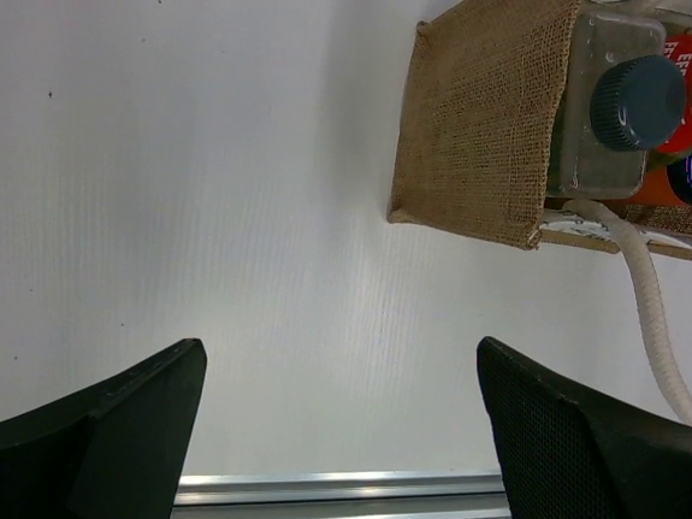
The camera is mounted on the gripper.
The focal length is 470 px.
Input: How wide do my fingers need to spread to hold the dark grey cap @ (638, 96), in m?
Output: around 0.036 m
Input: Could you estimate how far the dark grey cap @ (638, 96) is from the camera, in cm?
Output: around 17.8 cm
